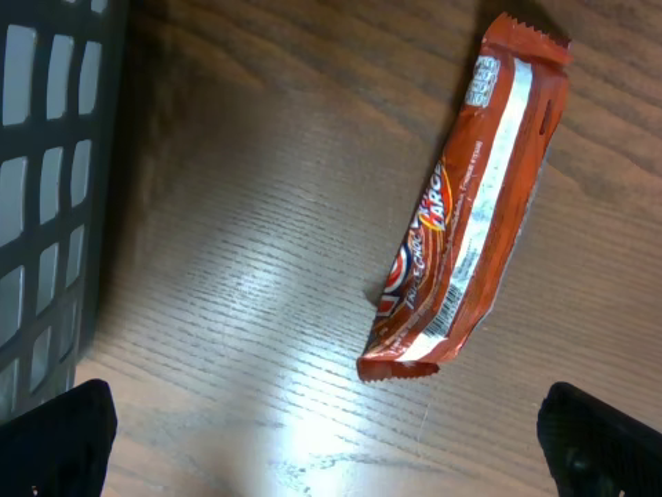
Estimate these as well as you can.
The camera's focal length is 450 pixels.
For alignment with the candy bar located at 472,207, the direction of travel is right.
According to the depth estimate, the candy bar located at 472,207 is nineteen centimetres from the camera.
